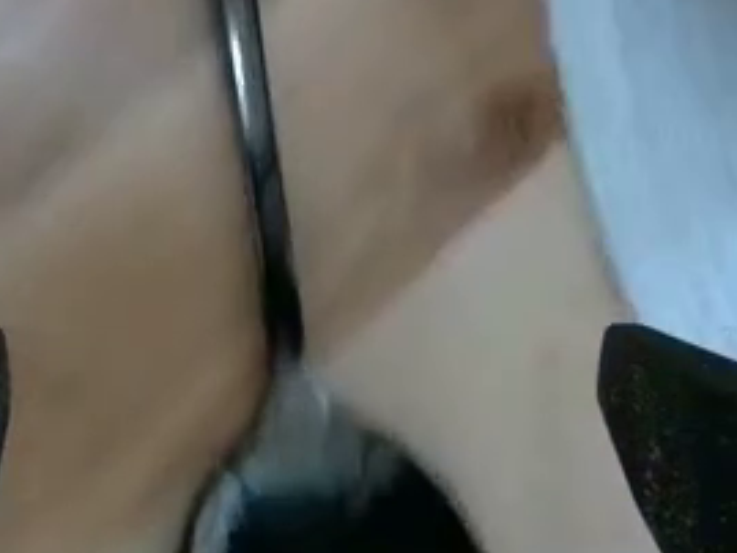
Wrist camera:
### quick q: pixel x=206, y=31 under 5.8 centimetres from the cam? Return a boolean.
false

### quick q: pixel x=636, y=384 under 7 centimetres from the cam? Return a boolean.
false

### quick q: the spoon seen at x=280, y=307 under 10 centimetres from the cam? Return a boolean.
false

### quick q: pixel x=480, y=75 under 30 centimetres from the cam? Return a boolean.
true

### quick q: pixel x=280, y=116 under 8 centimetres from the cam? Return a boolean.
false

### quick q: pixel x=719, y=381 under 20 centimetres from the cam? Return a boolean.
true

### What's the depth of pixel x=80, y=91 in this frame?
11.3 centimetres

